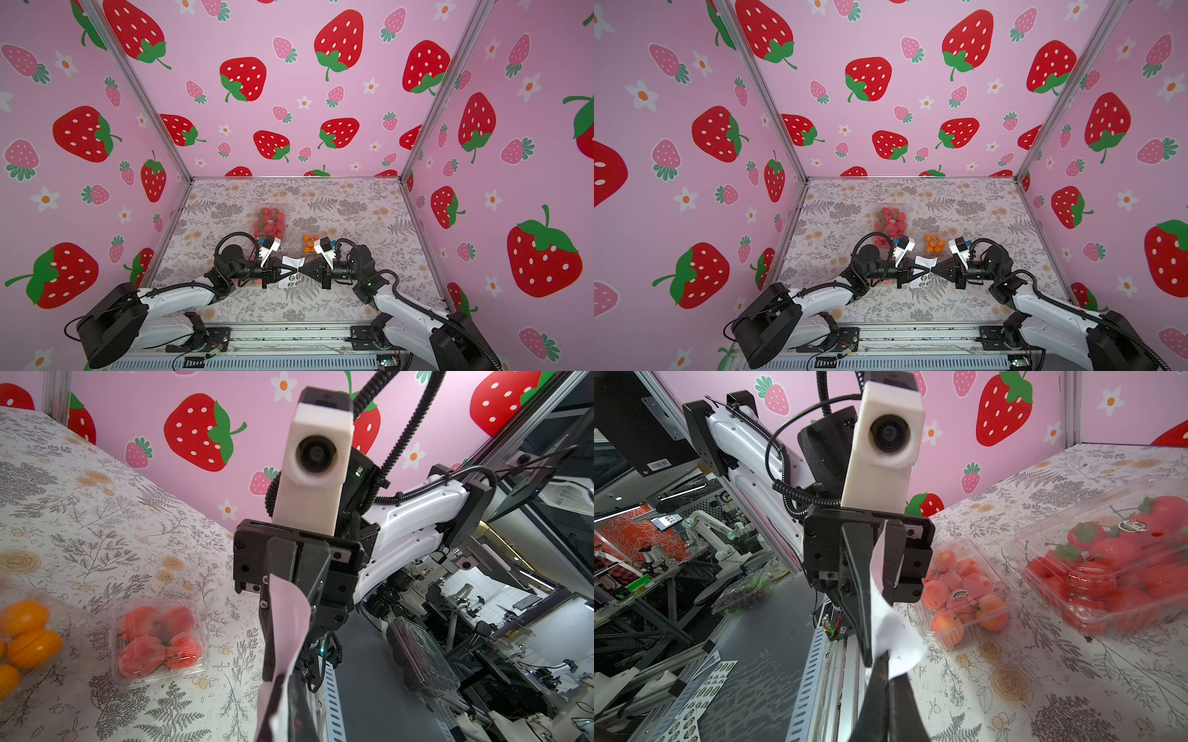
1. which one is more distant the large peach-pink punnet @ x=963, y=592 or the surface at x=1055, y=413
the surface at x=1055, y=413
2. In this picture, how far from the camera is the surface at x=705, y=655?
60.3 centimeters
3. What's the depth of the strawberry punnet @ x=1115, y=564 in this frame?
23.6 centimeters
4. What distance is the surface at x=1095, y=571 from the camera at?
23.6 centimeters
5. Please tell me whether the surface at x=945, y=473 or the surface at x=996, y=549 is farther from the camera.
the surface at x=945, y=473
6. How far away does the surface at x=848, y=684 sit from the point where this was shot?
33.7 centimeters
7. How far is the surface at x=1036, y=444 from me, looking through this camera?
69.2 centimeters
